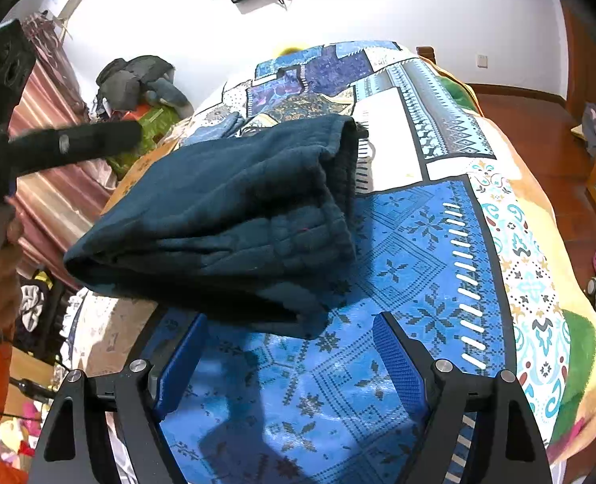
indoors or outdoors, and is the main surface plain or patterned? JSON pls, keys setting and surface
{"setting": "indoors", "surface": "patterned"}
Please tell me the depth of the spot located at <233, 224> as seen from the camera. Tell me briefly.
It's roughly 4.9 inches from the lens.
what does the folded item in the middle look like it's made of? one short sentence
It looks like it's made of soft fabric.
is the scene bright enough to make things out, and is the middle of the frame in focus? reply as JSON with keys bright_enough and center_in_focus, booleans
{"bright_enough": true, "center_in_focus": true}
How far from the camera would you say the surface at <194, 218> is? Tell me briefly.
Its depth is about 4.7 inches.
